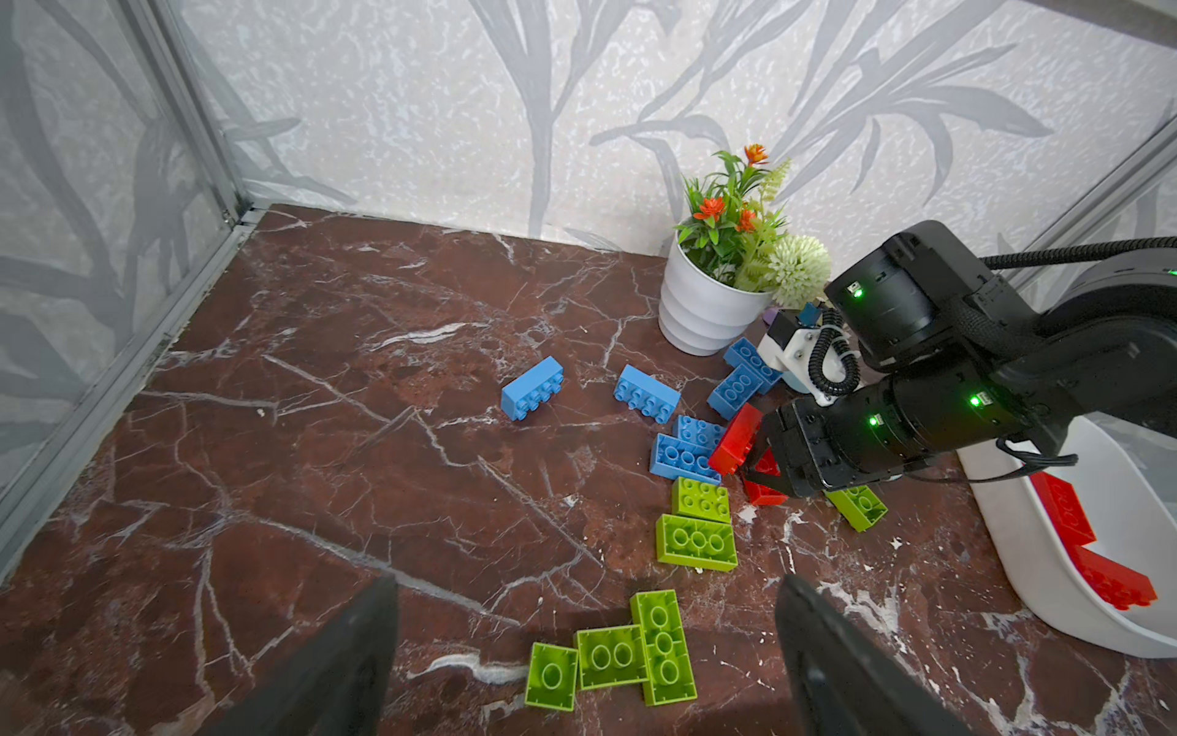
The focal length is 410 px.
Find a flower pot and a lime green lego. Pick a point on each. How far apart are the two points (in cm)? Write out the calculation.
Flower pot: at (708, 313), depth ≈ 44.2 cm
Lime green lego: at (696, 499), depth ≈ 37.5 cm
Difference in the image plane ≈ 16.9 cm
Depth difference = 44.2 - 37.5 = 6.7 cm
Distance = √(difference in the image plane² + depth difference²) = √(16.9² + 6.7²) = 18.2 cm
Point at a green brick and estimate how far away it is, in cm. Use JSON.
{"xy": [668, 686], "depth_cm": 28.8}
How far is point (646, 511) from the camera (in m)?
0.379
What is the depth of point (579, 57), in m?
0.464
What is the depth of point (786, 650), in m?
0.091
